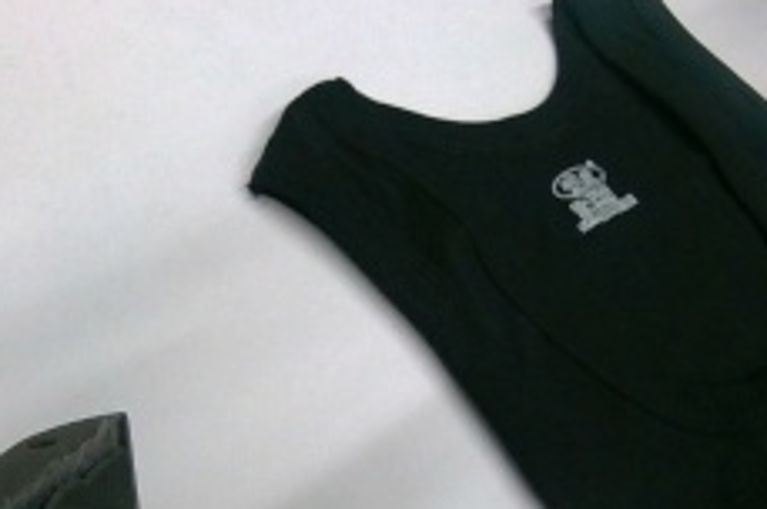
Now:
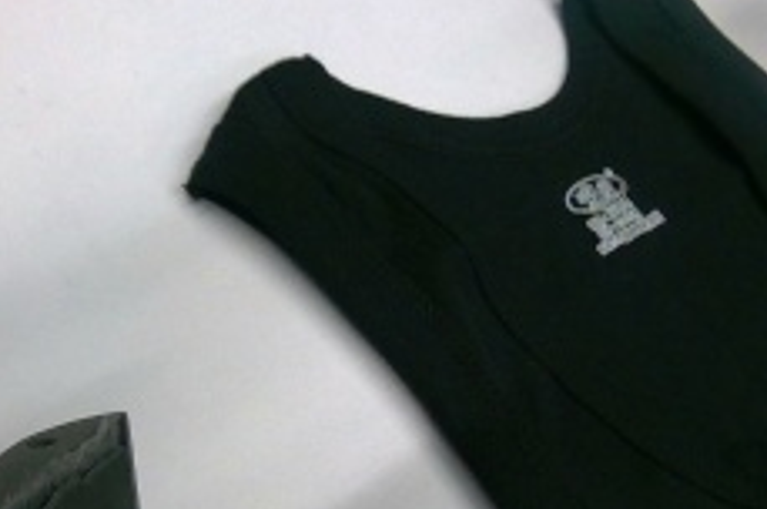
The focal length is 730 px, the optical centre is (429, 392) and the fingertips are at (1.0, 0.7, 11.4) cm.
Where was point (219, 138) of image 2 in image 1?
[273, 147]
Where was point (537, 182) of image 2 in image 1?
[529, 173]
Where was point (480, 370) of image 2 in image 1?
[481, 324]
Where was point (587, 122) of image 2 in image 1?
[572, 121]
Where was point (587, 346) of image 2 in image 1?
[569, 305]
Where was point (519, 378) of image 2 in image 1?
[512, 331]
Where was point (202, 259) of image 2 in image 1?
[260, 245]
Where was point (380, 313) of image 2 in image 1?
[401, 282]
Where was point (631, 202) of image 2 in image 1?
[608, 187]
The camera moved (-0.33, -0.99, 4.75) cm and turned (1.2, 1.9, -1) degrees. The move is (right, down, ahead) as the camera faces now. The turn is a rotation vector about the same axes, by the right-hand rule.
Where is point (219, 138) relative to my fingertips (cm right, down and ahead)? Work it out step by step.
In image 1: (273, 147)
Lens distortion: small
With the camera's turn undone = (273, 147) rotated by (-1.2, -1.9, 1) degrees = (253, 159)
Disparity in x = 253 - 219 = 34 px
Pixels from centre = 253 - 429 = -176 px
Depth = (focal length · move right - pixels from centre · move ahead) / disparity = (730 · (-0.33) - (-176) · 4.75) / 34 = (-240.9 - (-836)) / 34 = 595.1 / 34 = 17.5 cm
Right of the camera = (x - centre x) · depth / focal length = (219 - 429) · 17.5 / 730 = -5.0 cm
Down from the camera = (y - centre y) · depth / focal length = (138 - 392) · 17.5 / 730 = -6.1 cm
From the fingertips = (right, down, depth) - fingertips = (-5.0, -6.1, 17.5) - (1.0, 0.7, 11.4) = (-6.0, -6.8, 6.1) cm
Between the fingers? no
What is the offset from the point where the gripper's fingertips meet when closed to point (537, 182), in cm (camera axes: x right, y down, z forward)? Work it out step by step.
In image 1: (529, 173)
Lens distortion: small
With the camera's turn undone = (529, 173) rotated by (-1.2, -1.9, 1) degrees = (508, 192)
Disparity in x = 508 - 537 = -29 px
Pixels from centre = 508 - 429 = 79 px
Depth = (focal length · move right - pixels from centre · move ahead) / disparity = (730 · (-0.33) - 79 · 4.75) / (-29) = (-240.9 - 375.25) / (-29) = -616.15 / (-29) = 21.2 cm
Right of the camera = (x - centre x) · depth / focal length = (537 - 429) · 21.2 / 730 = 3.1 cm
Down from the camera = (y - centre y) · depth / focal length = (182 - 392) · 21.2 / 730 = -6.1 cm
From the fingertips = (right, down, depth) - fingertips = (3.1, -6.1, 21.2) - (1.0, 0.7, 11.4) = (2.1, -6.8, 9.8) cm
Between the fingers? no
